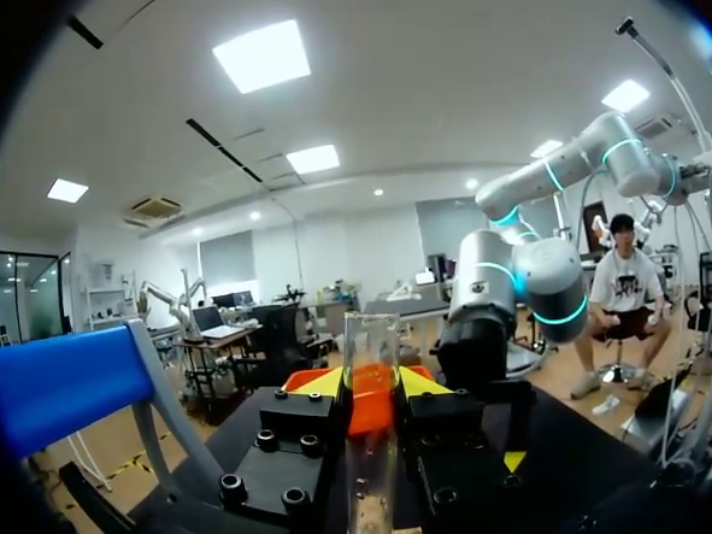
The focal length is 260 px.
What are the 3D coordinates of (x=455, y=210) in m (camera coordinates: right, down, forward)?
(2.168, -1.251, 5.205)

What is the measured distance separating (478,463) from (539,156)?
4.781 meters

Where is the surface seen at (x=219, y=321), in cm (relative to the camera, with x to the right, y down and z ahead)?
(-128.5, 49.8, 213.0)

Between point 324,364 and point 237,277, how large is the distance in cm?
396.6

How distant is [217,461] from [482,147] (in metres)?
4.044

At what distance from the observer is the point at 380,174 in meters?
3.713

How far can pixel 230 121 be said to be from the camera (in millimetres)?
1890

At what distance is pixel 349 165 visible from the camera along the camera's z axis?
11.304 feet

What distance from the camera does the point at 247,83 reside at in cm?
142.9

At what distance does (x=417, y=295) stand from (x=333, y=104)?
2.152 m

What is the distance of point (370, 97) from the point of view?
1.972 meters

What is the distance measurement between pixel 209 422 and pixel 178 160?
268.8 centimetres

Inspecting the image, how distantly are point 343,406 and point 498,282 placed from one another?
28.7cm

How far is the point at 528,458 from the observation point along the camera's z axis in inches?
8.49

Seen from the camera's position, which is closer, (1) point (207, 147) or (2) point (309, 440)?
(2) point (309, 440)

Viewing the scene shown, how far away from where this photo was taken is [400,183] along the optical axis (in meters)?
4.109

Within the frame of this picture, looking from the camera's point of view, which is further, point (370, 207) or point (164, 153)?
point (370, 207)

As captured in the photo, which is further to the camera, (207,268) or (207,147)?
(207,268)

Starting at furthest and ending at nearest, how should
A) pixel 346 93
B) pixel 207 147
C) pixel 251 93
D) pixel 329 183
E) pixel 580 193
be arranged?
pixel 580 193 → pixel 329 183 → pixel 207 147 → pixel 346 93 → pixel 251 93

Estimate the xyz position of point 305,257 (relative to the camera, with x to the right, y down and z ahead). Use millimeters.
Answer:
(-1035, -198, 5184)

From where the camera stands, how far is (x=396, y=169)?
12.151 feet

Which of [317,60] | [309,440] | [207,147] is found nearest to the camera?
[309,440]

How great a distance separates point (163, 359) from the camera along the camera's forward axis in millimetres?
3423
